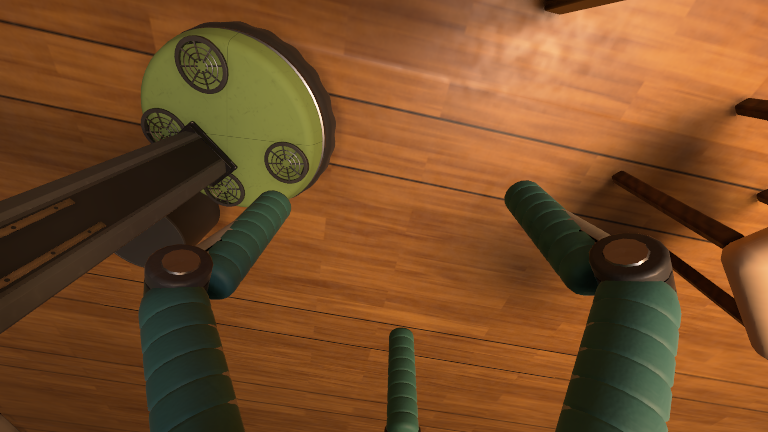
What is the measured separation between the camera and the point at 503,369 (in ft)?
5.891

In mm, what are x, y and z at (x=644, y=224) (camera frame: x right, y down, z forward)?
(1134, 37, 1197)

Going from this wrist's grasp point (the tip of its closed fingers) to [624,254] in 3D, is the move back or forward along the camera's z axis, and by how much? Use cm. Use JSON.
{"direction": "back", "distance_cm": 6.8}

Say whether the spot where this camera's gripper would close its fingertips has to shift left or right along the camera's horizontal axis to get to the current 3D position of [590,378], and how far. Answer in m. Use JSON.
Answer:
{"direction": "right", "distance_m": 0.031}

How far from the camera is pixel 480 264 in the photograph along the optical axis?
1351 mm

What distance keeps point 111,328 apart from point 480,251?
7.541 feet

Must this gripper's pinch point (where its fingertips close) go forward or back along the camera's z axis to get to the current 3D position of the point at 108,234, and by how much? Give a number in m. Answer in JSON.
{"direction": "forward", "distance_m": 0.384}

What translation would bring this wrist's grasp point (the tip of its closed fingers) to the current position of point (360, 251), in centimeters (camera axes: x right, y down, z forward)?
(-12.1, 15.6, 121.2)

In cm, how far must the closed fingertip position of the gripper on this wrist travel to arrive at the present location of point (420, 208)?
108.7

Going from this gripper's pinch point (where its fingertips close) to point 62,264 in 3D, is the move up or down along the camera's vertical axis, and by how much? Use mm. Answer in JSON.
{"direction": "down", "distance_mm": 60}

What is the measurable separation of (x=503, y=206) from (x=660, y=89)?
624mm

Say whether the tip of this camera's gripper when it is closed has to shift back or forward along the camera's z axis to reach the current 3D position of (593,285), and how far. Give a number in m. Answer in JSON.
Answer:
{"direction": "back", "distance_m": 0.059}

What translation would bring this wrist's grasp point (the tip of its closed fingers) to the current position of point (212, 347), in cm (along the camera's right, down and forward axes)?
(-4.4, 1.1, -6.8)

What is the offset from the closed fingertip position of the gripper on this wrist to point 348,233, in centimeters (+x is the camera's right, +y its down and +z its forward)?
(-17.3, 6.4, 116.0)

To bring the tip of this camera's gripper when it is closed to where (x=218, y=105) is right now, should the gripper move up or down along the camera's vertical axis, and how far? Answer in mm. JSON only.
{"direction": "up", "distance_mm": 333}

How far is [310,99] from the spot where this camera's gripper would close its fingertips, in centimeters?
80.9

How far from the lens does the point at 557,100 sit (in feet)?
3.147

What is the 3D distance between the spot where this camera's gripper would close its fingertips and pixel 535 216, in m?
0.061

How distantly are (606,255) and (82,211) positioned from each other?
734mm

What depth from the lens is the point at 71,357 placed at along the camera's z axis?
1941mm
